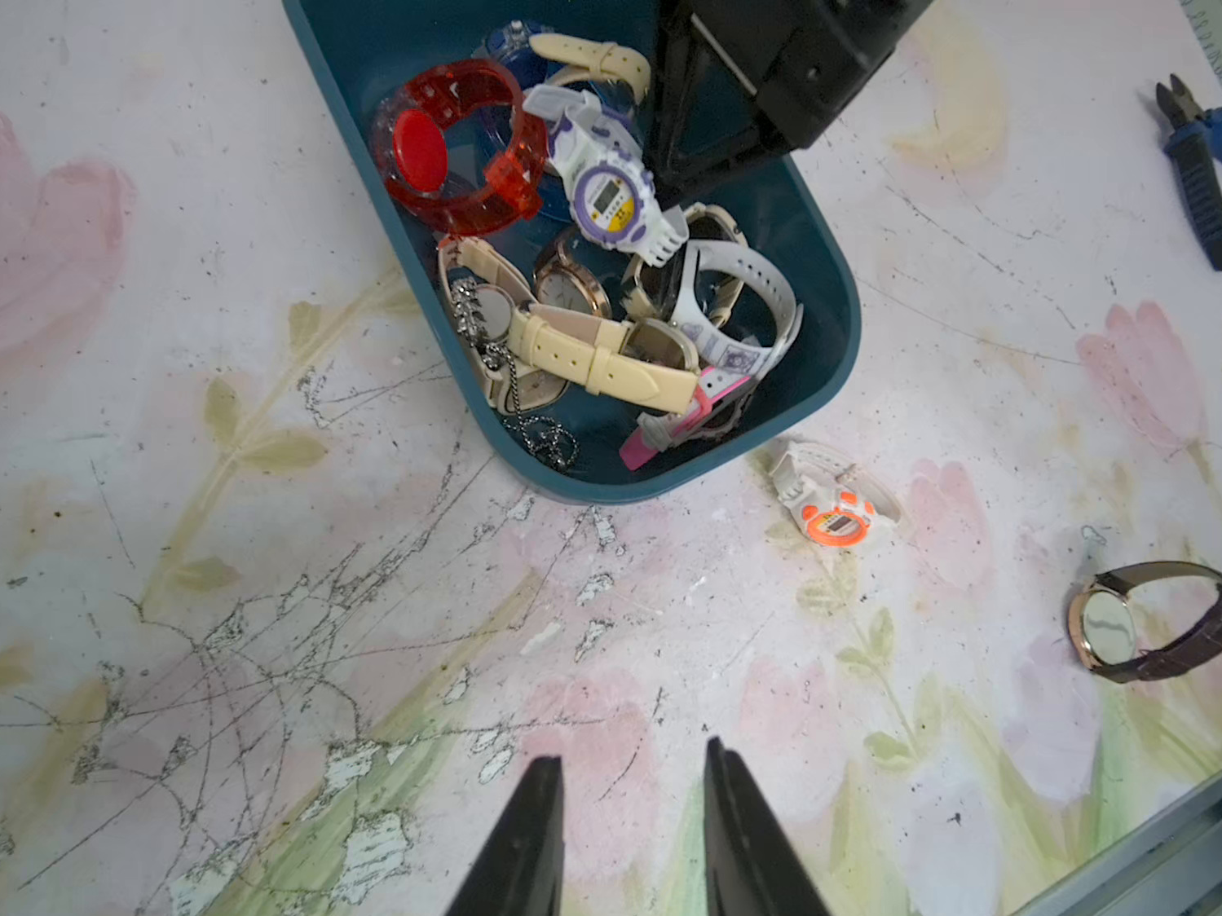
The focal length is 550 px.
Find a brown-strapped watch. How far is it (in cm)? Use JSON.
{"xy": [1100, 619], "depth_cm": 30.8}
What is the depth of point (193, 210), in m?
0.227
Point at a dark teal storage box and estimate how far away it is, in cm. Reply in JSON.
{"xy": [372, 42], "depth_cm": 24.1}
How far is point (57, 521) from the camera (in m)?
0.192
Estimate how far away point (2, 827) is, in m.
0.171
